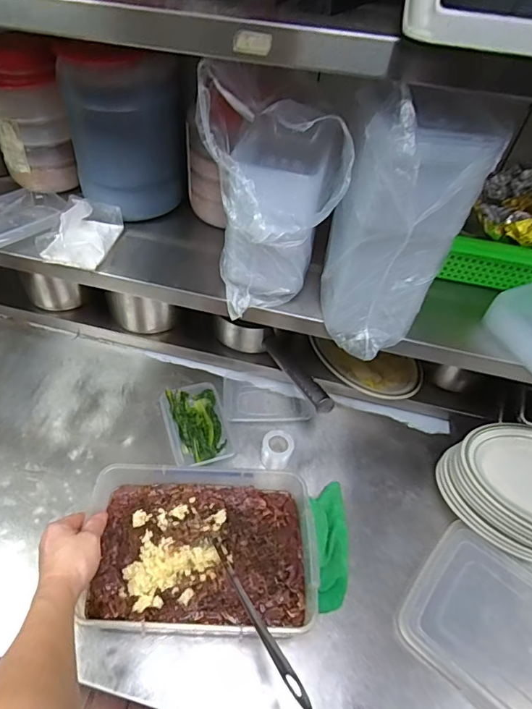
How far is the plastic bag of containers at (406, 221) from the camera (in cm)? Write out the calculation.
Opposite edges: (466, 95), (340, 347)
True span ≈ 31.6 cm
Span in pixels = √((466 − 340)² + (347 − 95)²) = 282 px
Focal length ≈ 460 px
Distance from the camera = focal length × true span ÷ span in pixels = 460 × 31.6 ÷ 282 = 51.5 cm
